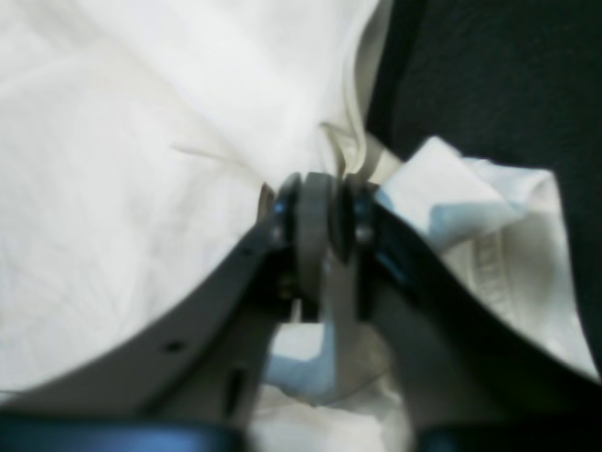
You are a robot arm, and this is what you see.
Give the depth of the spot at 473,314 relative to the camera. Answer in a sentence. The spot at 473,314 lies at roughly 2.4 inches from the camera.
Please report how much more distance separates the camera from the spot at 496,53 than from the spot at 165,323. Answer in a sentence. The front-to-back separation from the spot at 165,323 back to the spot at 496,53 is 1.9 inches.
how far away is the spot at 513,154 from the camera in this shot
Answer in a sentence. Judging by eye, the spot at 513,154 is 4.5 inches from the camera.
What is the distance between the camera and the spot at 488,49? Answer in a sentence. Measured from the camera, the spot at 488,49 is 4.4 inches away.
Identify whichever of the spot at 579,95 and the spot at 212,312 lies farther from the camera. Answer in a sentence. In this photo, of the spot at 579,95 and the spot at 212,312, the more distant one is the spot at 579,95.
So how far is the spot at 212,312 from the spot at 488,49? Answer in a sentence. A string stretched from the spot at 212,312 to the spot at 488,49 would measure 4.7 inches.
